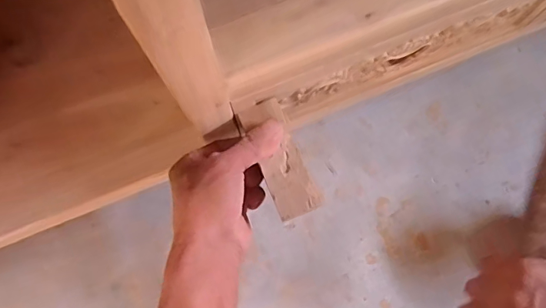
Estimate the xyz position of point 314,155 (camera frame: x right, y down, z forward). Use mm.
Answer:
(54, 1, 565)

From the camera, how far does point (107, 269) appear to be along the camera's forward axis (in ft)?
1.771

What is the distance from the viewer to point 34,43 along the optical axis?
0.503 m

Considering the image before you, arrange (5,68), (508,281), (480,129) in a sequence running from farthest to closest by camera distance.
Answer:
(480,129) > (5,68) > (508,281)

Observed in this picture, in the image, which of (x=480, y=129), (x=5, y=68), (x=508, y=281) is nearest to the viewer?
(x=508, y=281)

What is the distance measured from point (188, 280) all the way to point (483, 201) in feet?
1.343

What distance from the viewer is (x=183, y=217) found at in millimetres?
335

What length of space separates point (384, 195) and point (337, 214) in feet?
0.211

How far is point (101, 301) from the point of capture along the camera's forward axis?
0.530 m

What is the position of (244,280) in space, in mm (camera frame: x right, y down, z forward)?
(-35, 155, 529)

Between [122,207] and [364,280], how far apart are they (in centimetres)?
31.9

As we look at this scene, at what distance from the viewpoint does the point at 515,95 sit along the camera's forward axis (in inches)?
23.16

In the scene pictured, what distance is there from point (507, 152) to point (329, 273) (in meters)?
0.285

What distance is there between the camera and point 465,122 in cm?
57.7

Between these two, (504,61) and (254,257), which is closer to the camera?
(254,257)

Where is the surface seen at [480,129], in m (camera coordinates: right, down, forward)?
(0.279, -0.033, 0.576)

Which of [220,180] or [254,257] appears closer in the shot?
[220,180]

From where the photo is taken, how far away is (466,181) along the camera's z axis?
561mm

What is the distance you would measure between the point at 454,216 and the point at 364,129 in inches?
6.26

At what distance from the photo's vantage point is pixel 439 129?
22.59 inches

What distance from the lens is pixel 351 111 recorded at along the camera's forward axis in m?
0.575

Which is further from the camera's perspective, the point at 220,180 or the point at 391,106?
the point at 391,106

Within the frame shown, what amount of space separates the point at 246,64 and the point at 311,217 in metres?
0.275
